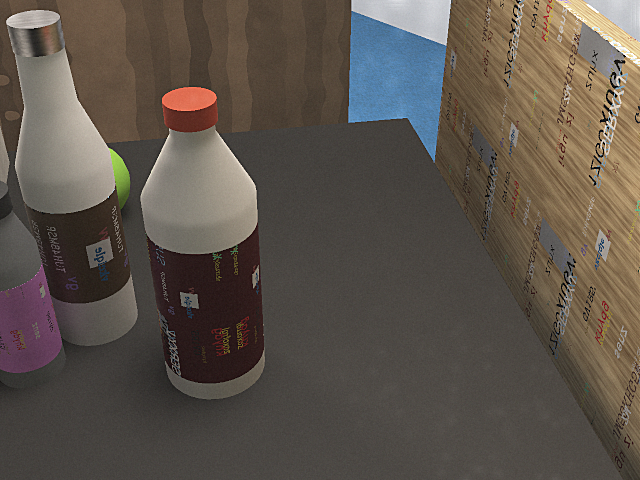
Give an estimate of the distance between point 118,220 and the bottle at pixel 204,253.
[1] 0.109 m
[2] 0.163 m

1

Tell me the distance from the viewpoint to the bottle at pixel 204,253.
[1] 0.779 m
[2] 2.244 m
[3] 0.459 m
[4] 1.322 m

3

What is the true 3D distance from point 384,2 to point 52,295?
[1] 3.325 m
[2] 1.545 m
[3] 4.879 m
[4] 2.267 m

1

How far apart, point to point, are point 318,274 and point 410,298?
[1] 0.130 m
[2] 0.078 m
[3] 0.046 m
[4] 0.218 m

2

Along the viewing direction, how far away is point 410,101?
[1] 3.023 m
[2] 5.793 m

1

